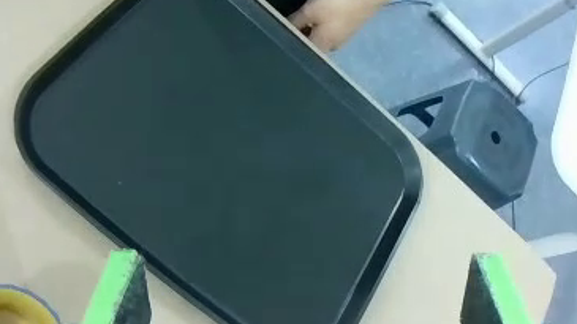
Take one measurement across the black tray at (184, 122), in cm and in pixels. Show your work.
Physical span ~ 34.6 cm
Edges: (81, 33), (376, 284)
Span in the image = sqrt((376 - 81)**2 + (284 - 33)**2) = 387 px
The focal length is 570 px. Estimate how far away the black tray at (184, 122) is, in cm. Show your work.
Distance = focal length * physical span / span in the image = 570 * 34.6 / 387 = 51.0 cm
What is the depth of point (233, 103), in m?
0.514
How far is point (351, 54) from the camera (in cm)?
174.4
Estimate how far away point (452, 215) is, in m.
0.602
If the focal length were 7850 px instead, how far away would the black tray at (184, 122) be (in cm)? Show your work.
Distance = focal length * physical span / span in the image = 7850 * 34.6 / 387 = 701.8 cm
